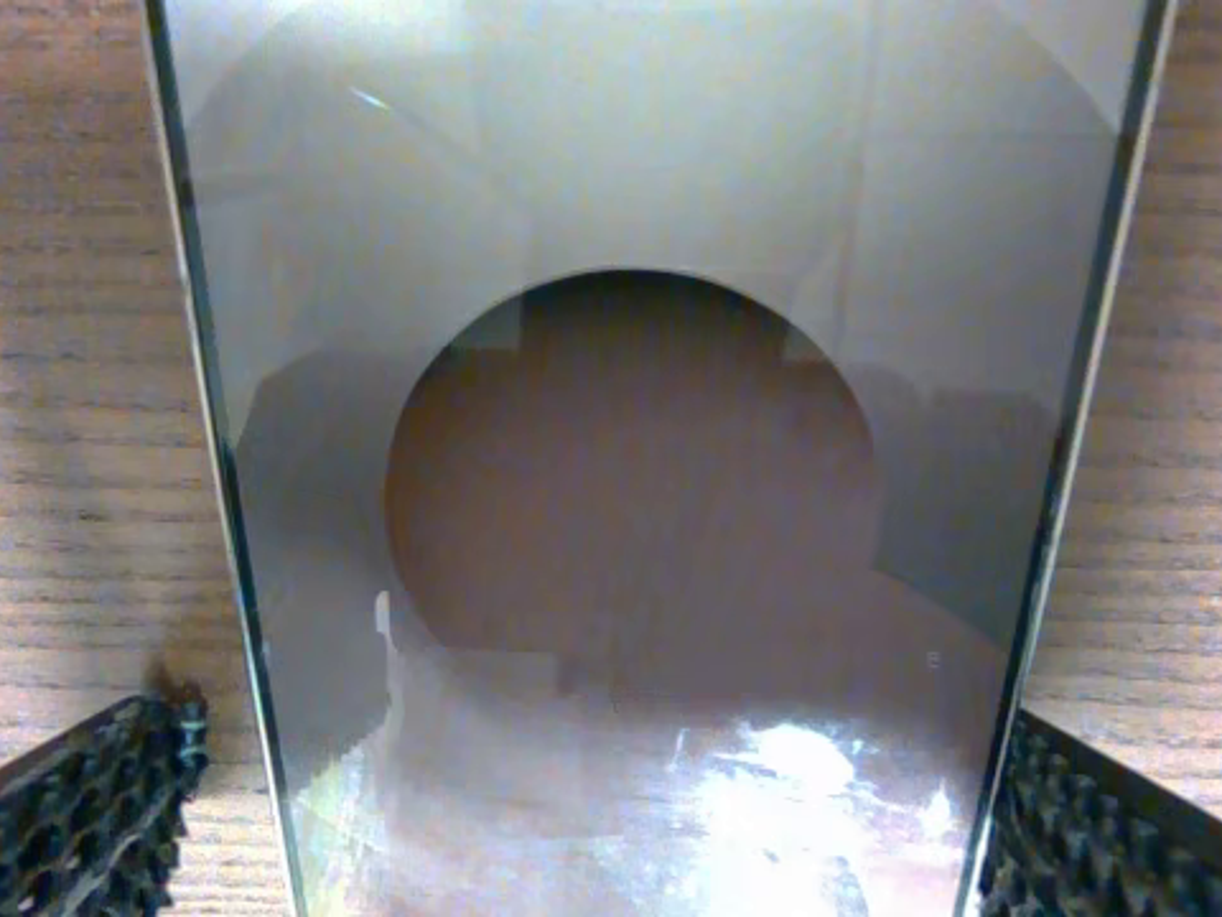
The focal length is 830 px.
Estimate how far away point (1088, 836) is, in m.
0.073
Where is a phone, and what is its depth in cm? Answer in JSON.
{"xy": [647, 263], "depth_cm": 7.1}
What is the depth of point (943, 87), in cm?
6.6
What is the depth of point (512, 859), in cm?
9.4
